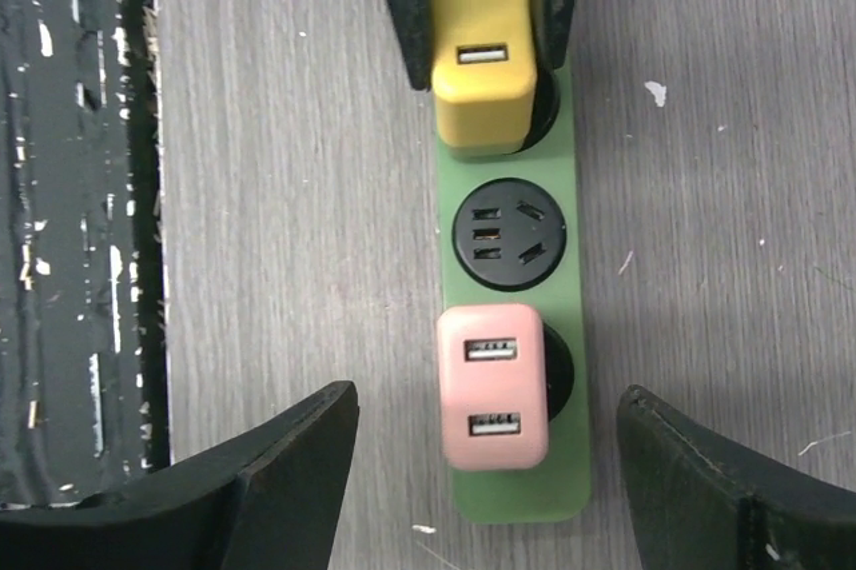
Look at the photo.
the pink adapter at (x=490, y=334) span across: 1.0 in
length (the pink adapter at (x=490, y=334)): 1.5 in
closest to lens, the green power strip or the pink adapter at (x=490, y=334): the pink adapter
3D dist the yellow adapter at (x=482, y=80) to the pink adapter at (x=490, y=334): 2.4 in
the yellow adapter at (x=482, y=80) depth value: 5.5 in
